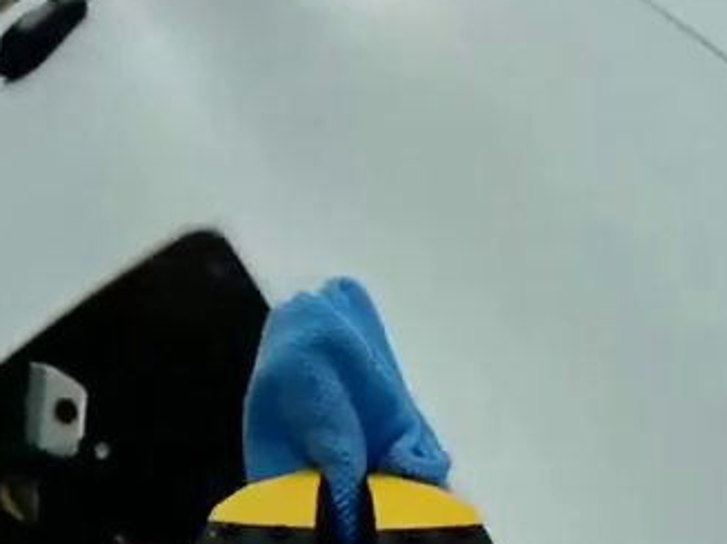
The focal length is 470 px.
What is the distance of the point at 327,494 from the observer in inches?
4.10

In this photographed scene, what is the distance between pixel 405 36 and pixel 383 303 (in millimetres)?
153

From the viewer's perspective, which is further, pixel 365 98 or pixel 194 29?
pixel 194 29

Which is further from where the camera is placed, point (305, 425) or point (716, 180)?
point (716, 180)

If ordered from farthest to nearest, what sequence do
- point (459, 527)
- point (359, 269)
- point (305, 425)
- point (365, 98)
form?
1. point (365, 98)
2. point (359, 269)
3. point (305, 425)
4. point (459, 527)

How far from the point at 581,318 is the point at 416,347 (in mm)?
59

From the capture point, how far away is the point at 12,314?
0.175 m

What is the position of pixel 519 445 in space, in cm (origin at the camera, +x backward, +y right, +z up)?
(-13.4, 4.9, -5.4)

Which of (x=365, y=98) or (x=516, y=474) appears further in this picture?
(x=365, y=98)

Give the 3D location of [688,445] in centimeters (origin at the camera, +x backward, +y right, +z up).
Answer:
(-12.4, 11.2, -5.9)

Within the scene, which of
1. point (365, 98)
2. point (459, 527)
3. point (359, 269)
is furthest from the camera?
point (365, 98)

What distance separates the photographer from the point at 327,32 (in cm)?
23.8

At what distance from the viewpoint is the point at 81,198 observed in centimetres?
20.3

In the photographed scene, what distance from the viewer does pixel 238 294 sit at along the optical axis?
6.45 inches

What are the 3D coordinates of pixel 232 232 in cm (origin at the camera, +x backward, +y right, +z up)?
(-18.1, -5.2, 1.6)

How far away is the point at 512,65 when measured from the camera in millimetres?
211

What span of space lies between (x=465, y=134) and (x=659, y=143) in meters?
0.095

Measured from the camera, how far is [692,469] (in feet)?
0.395

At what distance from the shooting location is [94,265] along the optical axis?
0.182 meters

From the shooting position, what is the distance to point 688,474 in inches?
4.73

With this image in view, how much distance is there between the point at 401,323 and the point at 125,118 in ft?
0.622

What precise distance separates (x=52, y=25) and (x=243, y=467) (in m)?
0.371

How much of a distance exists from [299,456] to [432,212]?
0.102 meters
